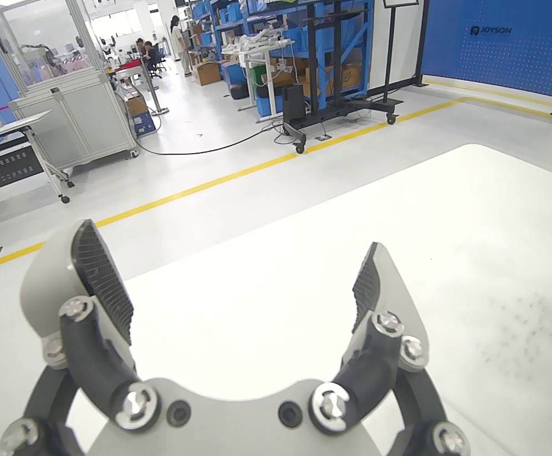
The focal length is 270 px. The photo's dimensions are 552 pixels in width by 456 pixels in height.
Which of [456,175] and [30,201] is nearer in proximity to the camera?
[456,175]

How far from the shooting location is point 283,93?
2367 millimetres

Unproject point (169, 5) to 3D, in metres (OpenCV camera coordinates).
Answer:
(-2.321, -4.940, 5.436)

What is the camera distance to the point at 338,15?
2000mm

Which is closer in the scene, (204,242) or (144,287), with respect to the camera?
(144,287)

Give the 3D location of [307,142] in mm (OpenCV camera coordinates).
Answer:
(284, -765, 2452)

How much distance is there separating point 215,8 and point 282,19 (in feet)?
7.97

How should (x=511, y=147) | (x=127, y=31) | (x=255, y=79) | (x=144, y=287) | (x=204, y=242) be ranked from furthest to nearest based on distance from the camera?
(x=127, y=31) → (x=255, y=79) → (x=511, y=147) → (x=204, y=242) → (x=144, y=287)

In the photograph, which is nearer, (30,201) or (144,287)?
(144,287)

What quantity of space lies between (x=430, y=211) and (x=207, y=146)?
2.62 metres

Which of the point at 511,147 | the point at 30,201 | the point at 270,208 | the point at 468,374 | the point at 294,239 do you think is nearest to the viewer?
the point at 468,374

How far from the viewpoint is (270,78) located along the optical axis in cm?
293.8

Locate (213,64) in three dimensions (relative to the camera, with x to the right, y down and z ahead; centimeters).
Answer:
(-135.6, -360.4, 567.5)

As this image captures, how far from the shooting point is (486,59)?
8.634ft

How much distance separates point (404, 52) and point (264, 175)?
2.34m

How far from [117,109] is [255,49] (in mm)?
1582

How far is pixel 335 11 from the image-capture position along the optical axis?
2016 mm

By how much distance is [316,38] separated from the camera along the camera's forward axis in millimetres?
2509

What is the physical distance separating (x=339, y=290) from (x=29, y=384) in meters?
1.42

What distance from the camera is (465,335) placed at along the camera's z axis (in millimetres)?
339

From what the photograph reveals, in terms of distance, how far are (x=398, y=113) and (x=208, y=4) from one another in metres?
4.77

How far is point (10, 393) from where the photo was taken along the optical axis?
93.4cm

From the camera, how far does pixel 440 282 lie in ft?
1.31
